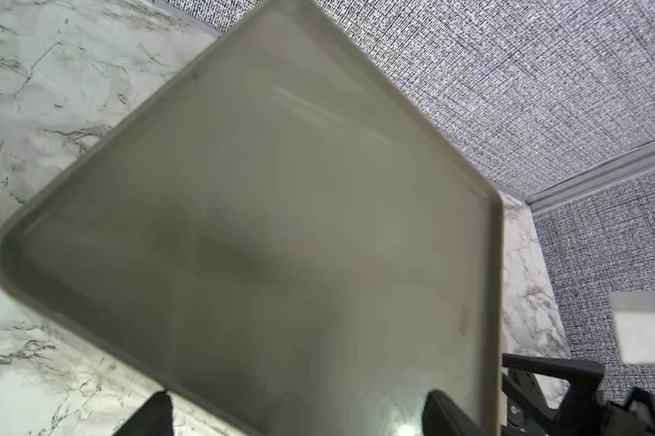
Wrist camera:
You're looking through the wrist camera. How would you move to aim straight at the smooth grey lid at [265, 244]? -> 0.4 inches left and 0.8 inches up.
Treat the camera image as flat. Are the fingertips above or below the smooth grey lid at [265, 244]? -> The fingertips appear below the smooth grey lid at [265, 244] in the camera image.
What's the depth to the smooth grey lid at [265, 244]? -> Roughly 5.3 inches from the viewpoint.
